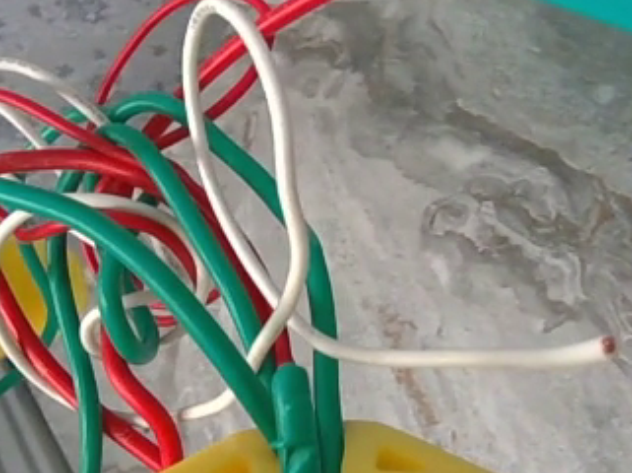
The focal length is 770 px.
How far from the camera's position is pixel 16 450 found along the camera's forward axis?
1.995ft

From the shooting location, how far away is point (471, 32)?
0.434 m

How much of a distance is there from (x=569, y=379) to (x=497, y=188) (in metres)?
0.103

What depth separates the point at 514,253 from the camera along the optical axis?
0.364 metres

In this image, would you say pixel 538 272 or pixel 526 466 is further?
pixel 538 272

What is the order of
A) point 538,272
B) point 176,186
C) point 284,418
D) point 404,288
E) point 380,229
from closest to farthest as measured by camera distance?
point 284,418 < point 176,186 < point 538,272 < point 404,288 < point 380,229

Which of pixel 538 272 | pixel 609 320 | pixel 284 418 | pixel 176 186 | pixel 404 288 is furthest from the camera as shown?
pixel 404 288

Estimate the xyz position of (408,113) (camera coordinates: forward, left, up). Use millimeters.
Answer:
(446, -54, 72)

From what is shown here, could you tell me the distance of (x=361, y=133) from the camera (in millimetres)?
468

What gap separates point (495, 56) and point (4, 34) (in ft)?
1.296

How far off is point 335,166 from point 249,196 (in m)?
0.075

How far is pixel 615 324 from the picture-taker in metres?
0.320

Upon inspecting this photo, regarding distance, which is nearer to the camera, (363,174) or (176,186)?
(176,186)

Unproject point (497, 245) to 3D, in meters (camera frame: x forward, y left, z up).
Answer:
(0.373, -0.087, -0.004)

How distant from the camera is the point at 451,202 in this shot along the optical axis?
0.401 metres

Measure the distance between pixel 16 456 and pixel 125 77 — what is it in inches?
12.71

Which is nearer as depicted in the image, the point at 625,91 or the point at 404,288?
the point at 625,91

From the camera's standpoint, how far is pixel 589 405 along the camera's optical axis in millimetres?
316

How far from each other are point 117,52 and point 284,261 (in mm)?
295

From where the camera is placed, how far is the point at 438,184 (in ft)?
1.351

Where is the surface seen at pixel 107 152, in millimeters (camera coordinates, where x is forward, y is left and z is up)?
(120, 33, 13)

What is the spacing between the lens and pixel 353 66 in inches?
19.57

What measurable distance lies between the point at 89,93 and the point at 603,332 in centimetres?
48.4
